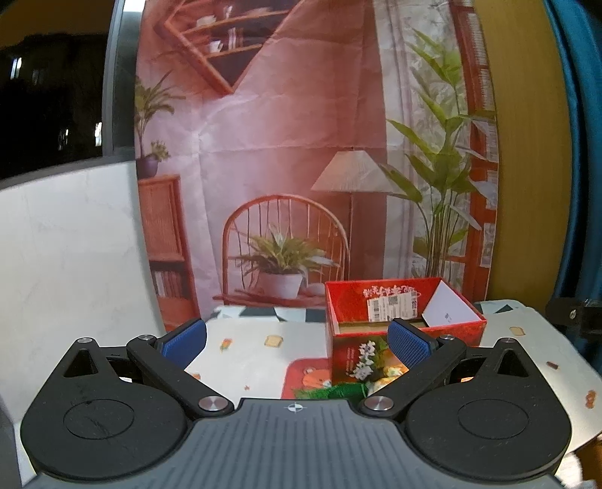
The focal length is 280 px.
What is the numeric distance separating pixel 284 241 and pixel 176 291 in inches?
20.26

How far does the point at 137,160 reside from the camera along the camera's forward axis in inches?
37.58

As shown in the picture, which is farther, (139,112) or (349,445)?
(139,112)

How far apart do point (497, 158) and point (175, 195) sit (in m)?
1.140

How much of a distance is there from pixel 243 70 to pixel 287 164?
37.9 cm

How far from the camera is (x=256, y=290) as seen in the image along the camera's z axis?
3.253 feet

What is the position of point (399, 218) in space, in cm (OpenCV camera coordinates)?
(31.9, -10.3, 83.9)

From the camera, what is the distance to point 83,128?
1.156m

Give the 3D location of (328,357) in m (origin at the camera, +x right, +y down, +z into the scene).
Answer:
(0.058, 0.204, 0.508)

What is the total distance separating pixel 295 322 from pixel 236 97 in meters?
0.740

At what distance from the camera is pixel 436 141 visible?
750 millimetres

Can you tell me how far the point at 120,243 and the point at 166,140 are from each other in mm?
515

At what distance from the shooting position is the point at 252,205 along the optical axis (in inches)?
35.87

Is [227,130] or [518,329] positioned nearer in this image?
[518,329]

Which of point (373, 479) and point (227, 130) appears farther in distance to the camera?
point (227, 130)

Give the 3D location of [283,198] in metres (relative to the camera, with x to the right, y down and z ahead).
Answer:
(-0.047, -0.171, 0.887)

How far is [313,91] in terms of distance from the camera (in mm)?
779

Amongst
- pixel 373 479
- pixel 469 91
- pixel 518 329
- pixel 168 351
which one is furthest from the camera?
pixel 469 91

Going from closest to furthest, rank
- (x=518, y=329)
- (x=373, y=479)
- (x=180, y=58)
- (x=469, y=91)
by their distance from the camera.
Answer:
1. (x=373, y=479)
2. (x=518, y=329)
3. (x=469, y=91)
4. (x=180, y=58)

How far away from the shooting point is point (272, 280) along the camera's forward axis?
969 mm

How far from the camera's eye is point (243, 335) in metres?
0.666

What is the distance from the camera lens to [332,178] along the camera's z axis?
84.4 cm

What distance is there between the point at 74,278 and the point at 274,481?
50.59 inches
